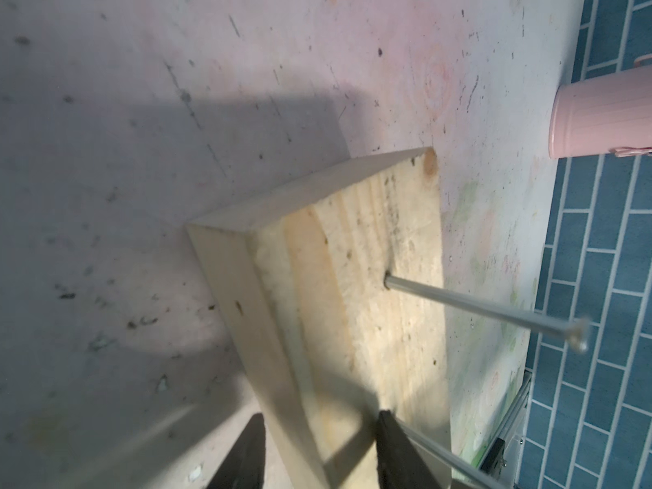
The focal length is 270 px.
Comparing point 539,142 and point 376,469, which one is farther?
point 539,142

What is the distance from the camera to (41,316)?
6.1 cm

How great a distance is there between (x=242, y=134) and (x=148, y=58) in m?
0.028

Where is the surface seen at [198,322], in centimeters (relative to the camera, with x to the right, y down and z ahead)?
(-4.1, 2.4, 8.6)

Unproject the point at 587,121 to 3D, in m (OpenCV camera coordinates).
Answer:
(0.331, -0.146, 0.367)

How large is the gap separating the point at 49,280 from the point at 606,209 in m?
0.684

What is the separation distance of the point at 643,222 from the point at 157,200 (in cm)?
66.7

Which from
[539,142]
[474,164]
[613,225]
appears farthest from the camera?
[613,225]

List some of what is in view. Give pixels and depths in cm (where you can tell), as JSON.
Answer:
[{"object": "long nail", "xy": [487, 310]}, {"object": "block", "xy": [339, 276], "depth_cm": 7.5}]

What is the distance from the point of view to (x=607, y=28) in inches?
18.17

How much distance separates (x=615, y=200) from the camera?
0.472 metres

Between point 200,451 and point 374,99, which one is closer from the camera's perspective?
point 200,451

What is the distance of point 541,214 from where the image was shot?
1.440 feet

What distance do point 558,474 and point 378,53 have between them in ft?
2.725

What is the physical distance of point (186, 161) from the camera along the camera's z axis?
0.262ft

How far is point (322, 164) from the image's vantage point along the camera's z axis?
0.116 meters

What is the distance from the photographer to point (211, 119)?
0.275 ft

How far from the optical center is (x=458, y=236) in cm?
22.5
